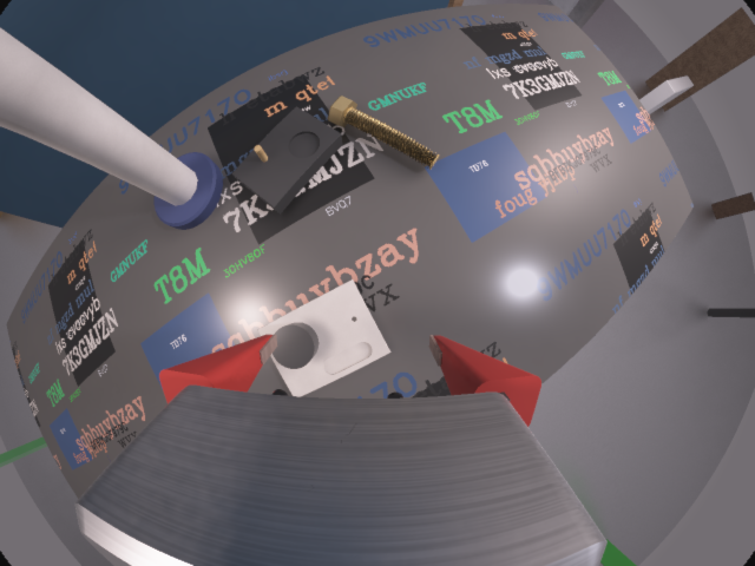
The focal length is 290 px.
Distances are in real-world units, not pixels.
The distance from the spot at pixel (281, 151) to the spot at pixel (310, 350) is 7.8in.
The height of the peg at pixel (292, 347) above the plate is 1.1in.
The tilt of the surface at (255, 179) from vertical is 90°.
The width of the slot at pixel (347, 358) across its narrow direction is 0.7in.
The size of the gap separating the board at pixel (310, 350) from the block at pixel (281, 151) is 3.8in.
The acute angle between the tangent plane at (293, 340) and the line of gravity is 90°.
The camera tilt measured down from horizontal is 86°.
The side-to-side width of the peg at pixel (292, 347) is 1.6in.
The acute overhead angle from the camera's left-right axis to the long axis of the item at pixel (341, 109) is 32°.
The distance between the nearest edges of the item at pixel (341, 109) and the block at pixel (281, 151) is 0.3in.
